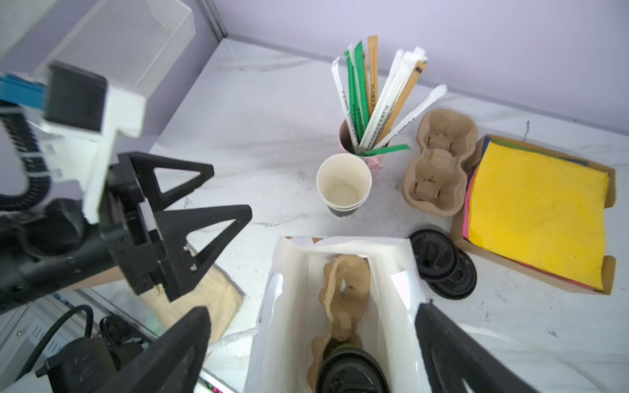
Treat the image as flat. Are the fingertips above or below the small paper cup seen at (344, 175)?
Below.
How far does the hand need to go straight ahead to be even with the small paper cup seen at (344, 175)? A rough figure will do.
321 mm.
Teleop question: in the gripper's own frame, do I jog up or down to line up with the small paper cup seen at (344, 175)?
Down.
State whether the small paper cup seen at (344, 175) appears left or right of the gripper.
Right.
